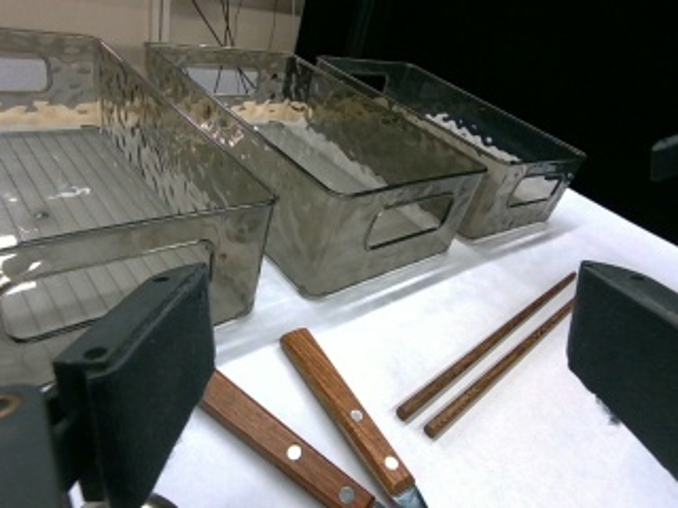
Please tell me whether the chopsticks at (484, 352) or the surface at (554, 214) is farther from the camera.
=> The surface at (554, 214)
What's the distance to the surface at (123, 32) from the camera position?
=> ~1288 millimeters
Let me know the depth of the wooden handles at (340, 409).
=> ~215 millimeters
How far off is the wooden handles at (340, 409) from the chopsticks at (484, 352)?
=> ~113 millimeters
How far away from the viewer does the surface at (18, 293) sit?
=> ~237 millimeters
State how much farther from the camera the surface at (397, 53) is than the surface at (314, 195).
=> ~992 millimeters
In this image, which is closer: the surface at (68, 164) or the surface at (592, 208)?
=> The surface at (68, 164)
